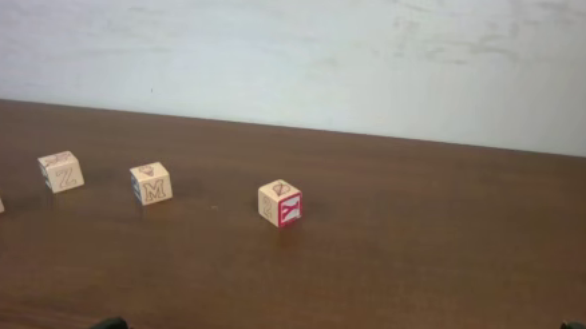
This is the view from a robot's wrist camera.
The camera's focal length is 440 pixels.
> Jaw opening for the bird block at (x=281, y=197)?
~0.042 m
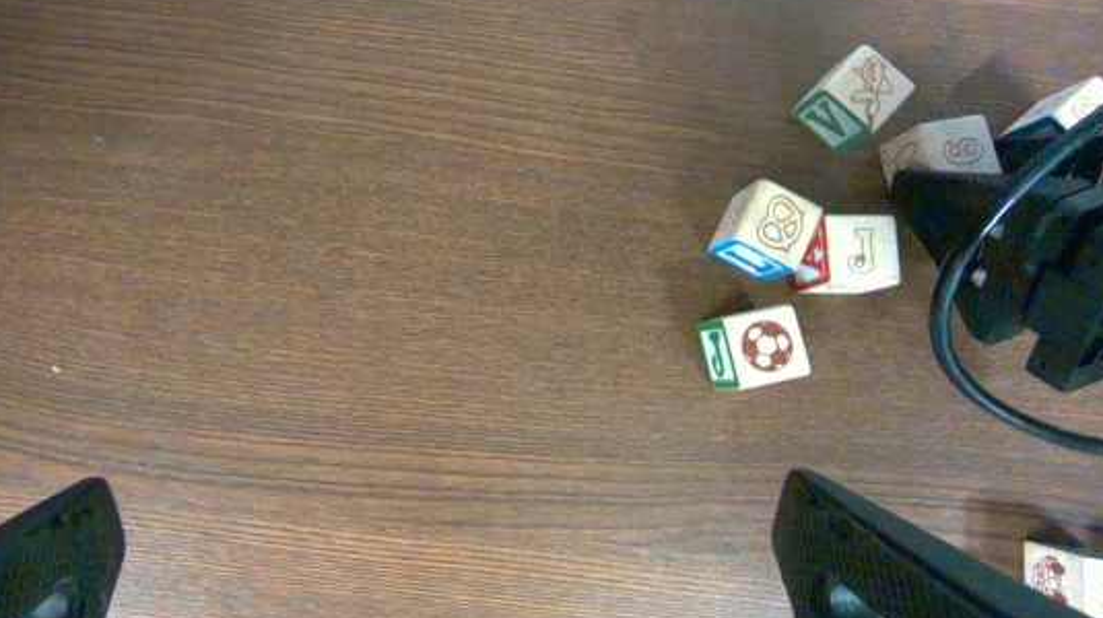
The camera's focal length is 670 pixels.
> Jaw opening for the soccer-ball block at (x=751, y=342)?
~0.039 m
